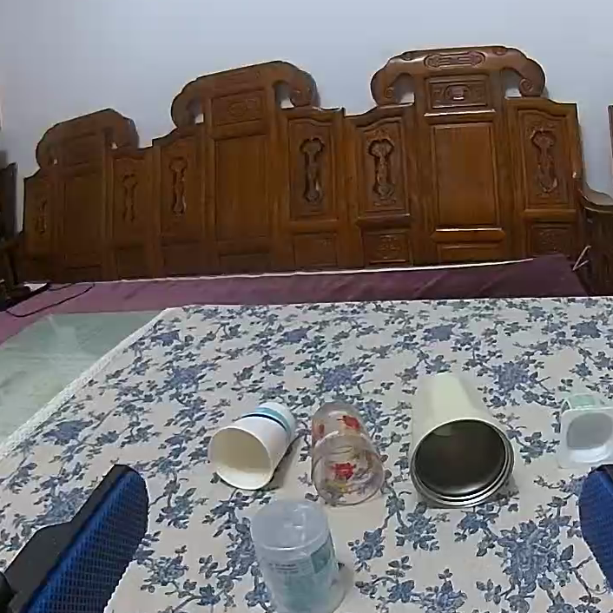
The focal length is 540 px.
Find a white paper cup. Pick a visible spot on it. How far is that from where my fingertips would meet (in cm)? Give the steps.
Where the fingertips would meet: pixel (367, 470), depth ≈ 12.9 cm
White paper cup: pixel (247, 449), depth ≈ 49.8 cm
Forward = object depth − fingertip depth = 49.8 − 12.9 = 36.9 cm
Right of the fingertips ≈ -11.2 cm
Down from the fingertips ≈ 8.5 cm
Total distance = √(forward² + right² + down²) = √(36.9² + (-11.2)² + 8.5²) = 39.5 cm
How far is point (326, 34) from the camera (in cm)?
152.3
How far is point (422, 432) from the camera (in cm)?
44.4
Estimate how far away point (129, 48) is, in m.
1.660
